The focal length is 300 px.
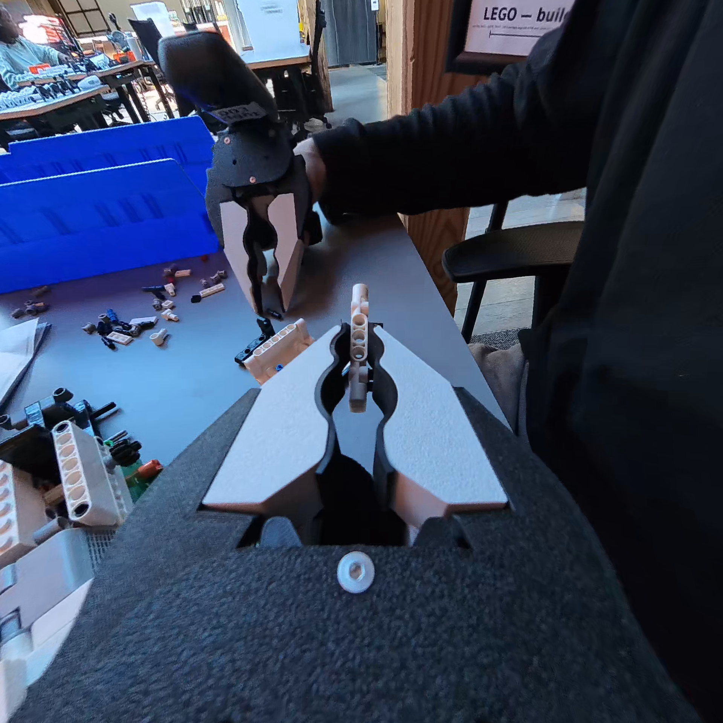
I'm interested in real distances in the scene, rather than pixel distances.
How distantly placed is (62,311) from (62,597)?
1.089 ft

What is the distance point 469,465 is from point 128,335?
316 mm

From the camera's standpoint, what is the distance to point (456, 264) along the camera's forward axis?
1.314 ft

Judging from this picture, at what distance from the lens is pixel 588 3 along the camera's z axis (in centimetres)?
23.6

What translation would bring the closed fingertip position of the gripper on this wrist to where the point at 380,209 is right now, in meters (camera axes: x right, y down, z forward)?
(0.023, -0.176, 0.227)

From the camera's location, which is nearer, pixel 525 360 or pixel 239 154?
pixel 239 154

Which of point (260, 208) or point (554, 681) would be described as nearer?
point (554, 681)

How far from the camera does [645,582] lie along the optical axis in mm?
203

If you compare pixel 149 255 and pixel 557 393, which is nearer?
pixel 557 393

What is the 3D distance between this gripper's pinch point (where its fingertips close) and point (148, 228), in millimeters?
319

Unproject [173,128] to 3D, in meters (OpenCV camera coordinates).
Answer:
(-0.262, -0.323, 0.421)

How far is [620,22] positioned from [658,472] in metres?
0.324

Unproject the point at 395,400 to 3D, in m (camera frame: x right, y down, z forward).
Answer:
(0.010, 0.012, 0.093)

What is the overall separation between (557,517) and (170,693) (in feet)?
0.226

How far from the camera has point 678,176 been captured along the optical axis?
164mm

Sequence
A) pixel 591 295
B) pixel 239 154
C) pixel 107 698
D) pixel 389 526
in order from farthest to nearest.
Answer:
pixel 239 154, pixel 591 295, pixel 389 526, pixel 107 698

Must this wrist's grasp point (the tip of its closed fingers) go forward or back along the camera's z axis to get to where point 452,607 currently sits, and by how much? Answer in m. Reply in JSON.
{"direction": "back", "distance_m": 0.107}

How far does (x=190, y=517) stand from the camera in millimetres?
61

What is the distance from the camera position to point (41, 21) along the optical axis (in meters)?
3.368

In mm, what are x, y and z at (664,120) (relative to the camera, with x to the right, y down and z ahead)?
(172, -137, 172)

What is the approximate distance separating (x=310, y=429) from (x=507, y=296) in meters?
1.538

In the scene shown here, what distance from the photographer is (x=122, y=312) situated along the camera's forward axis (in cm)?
30.5

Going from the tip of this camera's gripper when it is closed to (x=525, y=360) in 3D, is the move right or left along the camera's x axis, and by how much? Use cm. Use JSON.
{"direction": "right", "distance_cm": 20.3}

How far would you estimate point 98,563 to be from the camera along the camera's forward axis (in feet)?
0.358

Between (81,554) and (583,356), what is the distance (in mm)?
315

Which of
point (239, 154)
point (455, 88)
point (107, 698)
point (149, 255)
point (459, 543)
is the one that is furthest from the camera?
point (455, 88)

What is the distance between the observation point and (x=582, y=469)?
0.786ft
